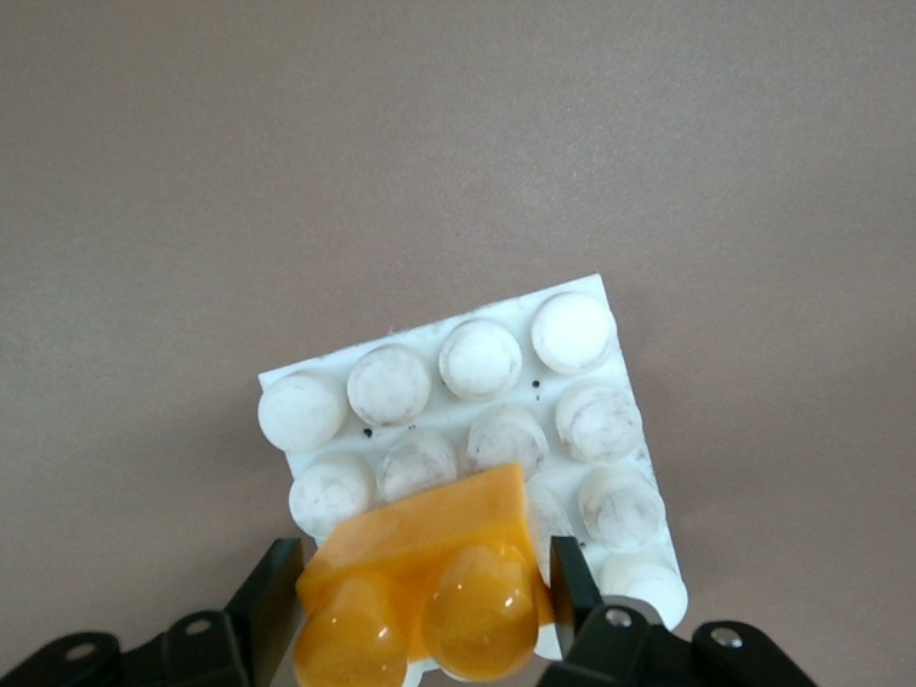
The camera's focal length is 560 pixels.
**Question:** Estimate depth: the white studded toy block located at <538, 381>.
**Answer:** 19.1 centimeters, roughly.

